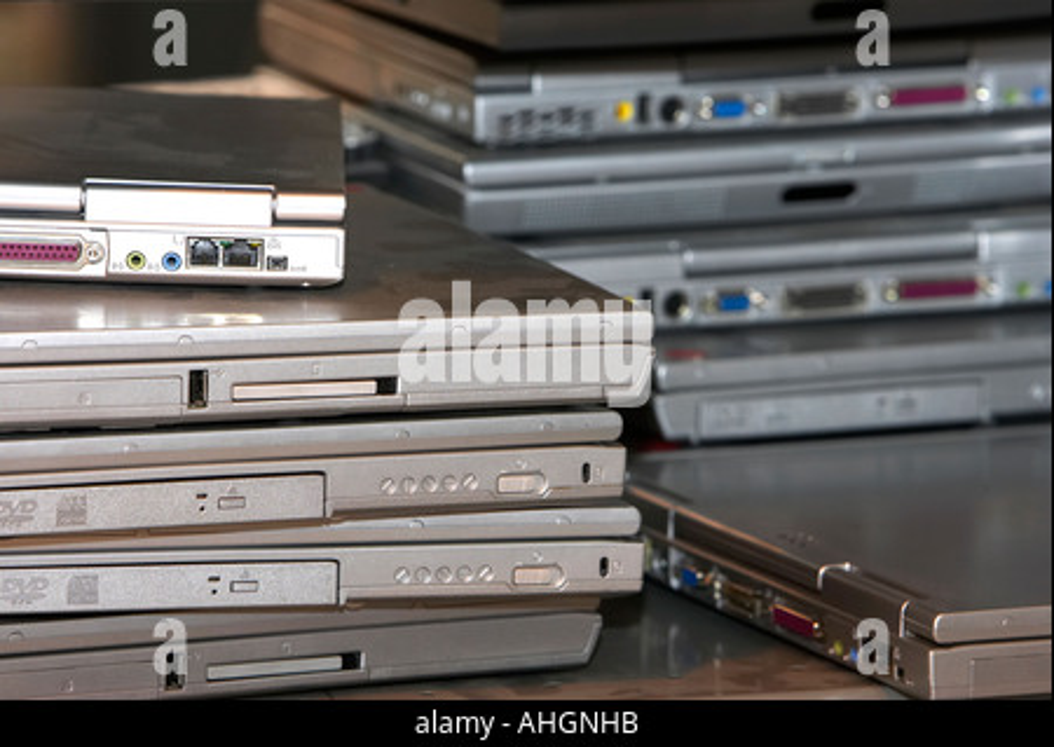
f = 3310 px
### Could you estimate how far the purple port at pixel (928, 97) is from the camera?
Approximately 1.70 meters

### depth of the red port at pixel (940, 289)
Approximately 1.70 meters

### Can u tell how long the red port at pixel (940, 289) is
Approximately 0.04 meters

